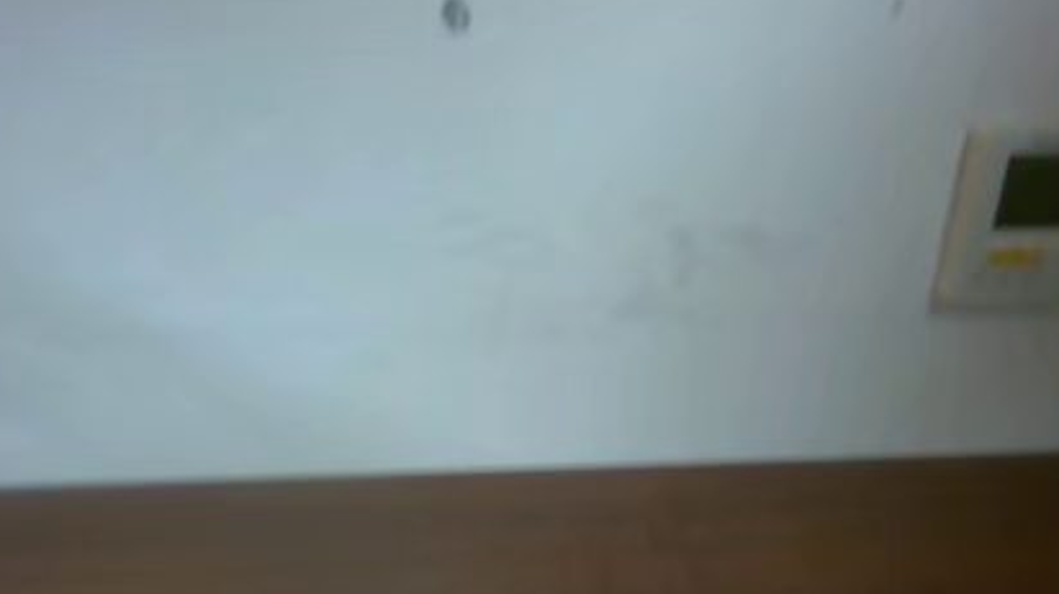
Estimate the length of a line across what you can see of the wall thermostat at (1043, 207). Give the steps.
Physical size ≈ 12.7 cm
Edges: (1043, 132), (1043, 302)
Size in pixels = 302 − 132 = 170 px
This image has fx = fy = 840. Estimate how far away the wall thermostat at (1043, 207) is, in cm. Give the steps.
Distance from the camera = focal length × physical size ÷ size in pixels = 840 × 12.7 ÷ 170 = 62.8 cm
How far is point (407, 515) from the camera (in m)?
0.621
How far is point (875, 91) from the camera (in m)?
0.551
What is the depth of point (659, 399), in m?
0.653
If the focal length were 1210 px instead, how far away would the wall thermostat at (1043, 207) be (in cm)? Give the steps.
Distance from the camera = focal length × physical size ÷ size in pixels = 1210 × 12.7 ÷ 170 = 90.4 cm
